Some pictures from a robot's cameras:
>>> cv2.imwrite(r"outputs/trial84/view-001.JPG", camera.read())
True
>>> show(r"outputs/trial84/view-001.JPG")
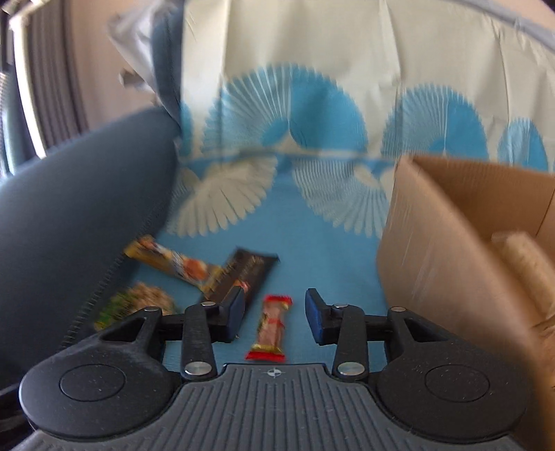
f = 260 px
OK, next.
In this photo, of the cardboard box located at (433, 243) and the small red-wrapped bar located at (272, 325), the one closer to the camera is the cardboard box.
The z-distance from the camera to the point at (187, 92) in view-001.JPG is sixteen inches.
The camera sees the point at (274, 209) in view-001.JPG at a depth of fourteen inches.
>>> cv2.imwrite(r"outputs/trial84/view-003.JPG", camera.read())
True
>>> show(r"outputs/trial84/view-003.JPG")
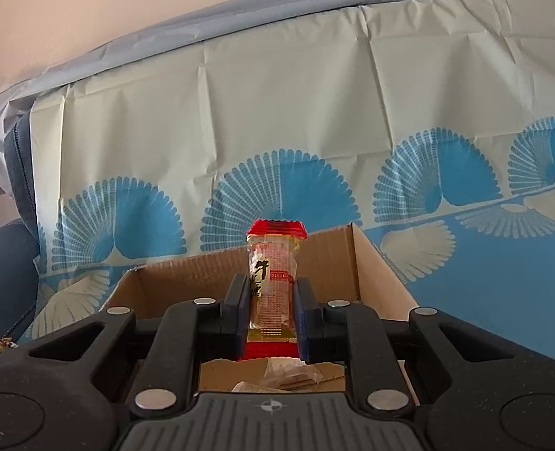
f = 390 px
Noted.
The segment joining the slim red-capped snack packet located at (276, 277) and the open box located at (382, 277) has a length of nine inches.
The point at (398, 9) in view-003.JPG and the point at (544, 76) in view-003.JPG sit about fourteen inches from each other.
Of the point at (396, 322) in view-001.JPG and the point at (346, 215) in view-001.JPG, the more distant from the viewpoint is the point at (346, 215) in view-001.JPG.
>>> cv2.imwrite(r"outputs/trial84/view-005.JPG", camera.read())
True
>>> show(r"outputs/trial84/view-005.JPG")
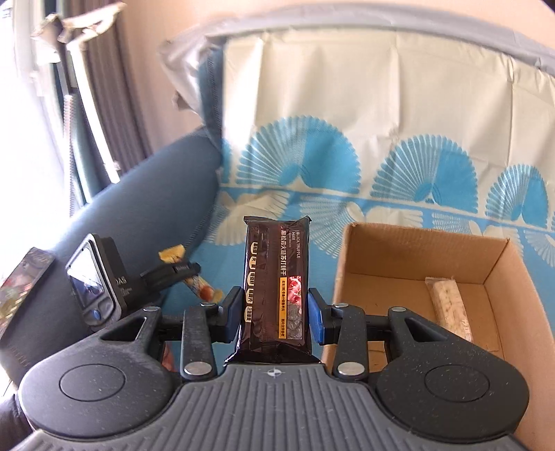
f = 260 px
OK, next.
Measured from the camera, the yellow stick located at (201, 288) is fourteen inches away.
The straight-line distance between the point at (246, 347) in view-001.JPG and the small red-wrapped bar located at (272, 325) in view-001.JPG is one inch.
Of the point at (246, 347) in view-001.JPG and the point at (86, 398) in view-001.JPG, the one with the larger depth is the point at (246, 347) in view-001.JPG.
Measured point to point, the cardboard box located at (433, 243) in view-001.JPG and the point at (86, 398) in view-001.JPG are seven inches apart.
